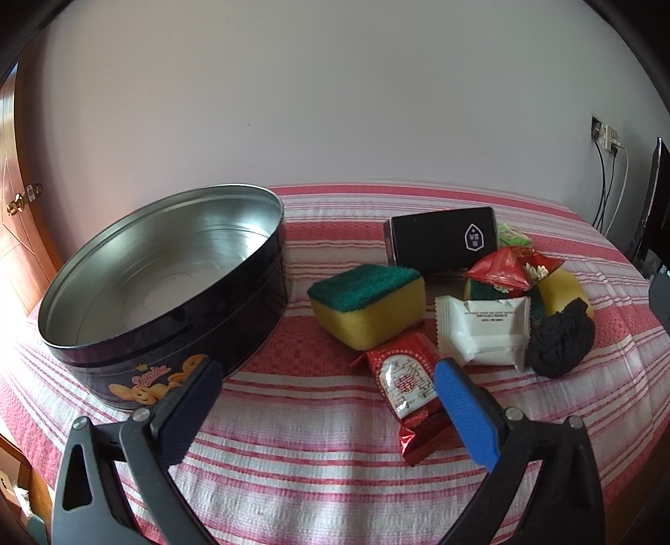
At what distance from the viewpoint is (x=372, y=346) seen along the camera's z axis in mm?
140

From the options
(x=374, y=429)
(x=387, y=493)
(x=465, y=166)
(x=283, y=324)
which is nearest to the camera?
(x=387, y=493)

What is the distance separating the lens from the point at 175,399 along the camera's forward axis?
71 millimetres

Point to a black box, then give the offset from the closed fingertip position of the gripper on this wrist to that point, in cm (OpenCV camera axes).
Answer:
(444,239), offset (8.6, -7.0, 4.4)

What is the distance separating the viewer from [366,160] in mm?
446

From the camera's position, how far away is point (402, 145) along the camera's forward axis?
42.2 centimetres

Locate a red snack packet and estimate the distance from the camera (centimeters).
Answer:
(408, 390), 11.5 centimeters

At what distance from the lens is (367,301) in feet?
0.454

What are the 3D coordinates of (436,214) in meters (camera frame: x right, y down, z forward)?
(0.080, -0.053, 0.173)

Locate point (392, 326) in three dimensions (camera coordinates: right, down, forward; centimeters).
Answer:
(3.7, 2.3, 14.4)

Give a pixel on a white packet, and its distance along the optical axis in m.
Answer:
(481, 327), 0.139 m

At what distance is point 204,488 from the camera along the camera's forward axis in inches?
3.62

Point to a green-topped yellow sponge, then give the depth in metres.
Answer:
(368, 306), 0.137 metres

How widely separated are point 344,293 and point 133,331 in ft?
0.382

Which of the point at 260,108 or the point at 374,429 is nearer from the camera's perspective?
the point at 374,429

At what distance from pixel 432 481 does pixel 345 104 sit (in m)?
0.509

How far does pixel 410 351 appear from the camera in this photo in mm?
130

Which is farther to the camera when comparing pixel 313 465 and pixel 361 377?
pixel 361 377

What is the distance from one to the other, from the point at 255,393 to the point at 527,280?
0.625ft

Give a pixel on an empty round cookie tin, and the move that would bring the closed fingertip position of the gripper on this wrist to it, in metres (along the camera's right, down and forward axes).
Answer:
[167, 272], offset (-0.178, -0.050, 0.115)

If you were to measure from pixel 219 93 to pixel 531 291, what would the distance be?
1.810 feet

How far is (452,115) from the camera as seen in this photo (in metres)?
0.371
